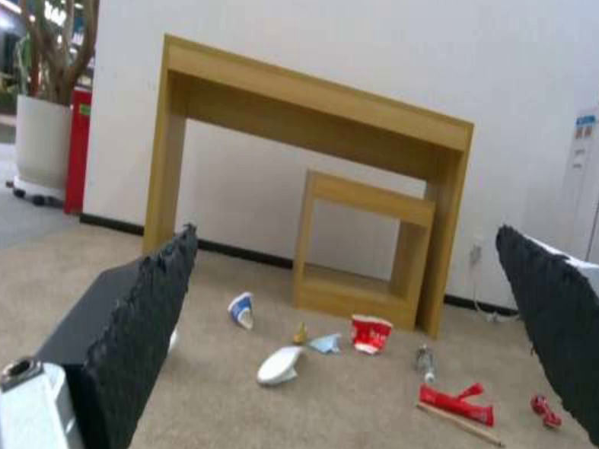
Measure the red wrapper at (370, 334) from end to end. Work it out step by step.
True span: about 13.3 cm
Edges: (353, 332), (388, 337)
Span in the image = sqrt((388 - 353)^2 + (337 - 332)^2) = 35 px
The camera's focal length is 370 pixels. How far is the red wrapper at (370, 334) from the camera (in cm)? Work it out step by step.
Distance from the camera = focal length * true span / span in the image = 370 * 13.3 / 35 = 140.6 cm
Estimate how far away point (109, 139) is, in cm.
203.4
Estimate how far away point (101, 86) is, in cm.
199.8
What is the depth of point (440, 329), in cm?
183.8
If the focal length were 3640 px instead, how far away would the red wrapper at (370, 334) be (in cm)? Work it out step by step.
Distance from the camera = focal length * true span / span in the image = 3640 * 13.3 / 35 = 1383.2 cm
